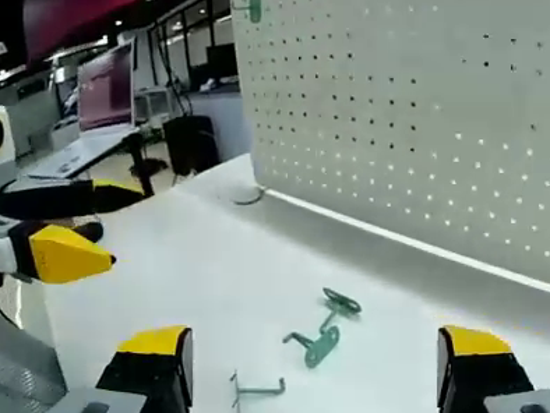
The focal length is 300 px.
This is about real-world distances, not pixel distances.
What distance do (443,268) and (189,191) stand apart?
1.589 ft

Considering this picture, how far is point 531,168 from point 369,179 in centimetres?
19.7

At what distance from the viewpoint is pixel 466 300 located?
0.25 metres

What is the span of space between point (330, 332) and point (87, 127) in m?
0.93

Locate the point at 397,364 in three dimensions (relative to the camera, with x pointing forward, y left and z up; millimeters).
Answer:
(211, -100, -138)

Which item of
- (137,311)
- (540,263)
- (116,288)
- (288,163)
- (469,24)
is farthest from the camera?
(288,163)

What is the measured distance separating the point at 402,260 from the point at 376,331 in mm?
111

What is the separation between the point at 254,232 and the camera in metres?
0.43

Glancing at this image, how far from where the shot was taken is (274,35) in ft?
1.18

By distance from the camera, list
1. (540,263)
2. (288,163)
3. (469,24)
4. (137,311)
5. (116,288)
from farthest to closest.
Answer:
(288,163) → (116,288) → (137,311) → (540,263) → (469,24)

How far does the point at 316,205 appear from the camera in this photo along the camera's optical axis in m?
0.45

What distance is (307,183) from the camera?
0.44 metres

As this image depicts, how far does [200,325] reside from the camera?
0.29 metres

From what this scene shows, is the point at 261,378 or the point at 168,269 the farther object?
the point at 168,269

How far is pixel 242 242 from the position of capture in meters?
0.41

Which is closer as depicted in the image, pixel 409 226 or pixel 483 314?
pixel 483 314

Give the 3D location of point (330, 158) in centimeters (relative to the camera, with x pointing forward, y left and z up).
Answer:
(38.5, -7.3, 6.4)

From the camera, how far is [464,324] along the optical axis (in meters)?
0.23

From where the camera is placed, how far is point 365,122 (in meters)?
0.32

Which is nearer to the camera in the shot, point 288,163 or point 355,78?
point 355,78

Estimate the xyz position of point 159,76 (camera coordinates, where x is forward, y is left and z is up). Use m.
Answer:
(5.343, 2.456, 2.629)

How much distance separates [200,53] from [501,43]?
5526 millimetres

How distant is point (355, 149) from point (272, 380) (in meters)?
0.27
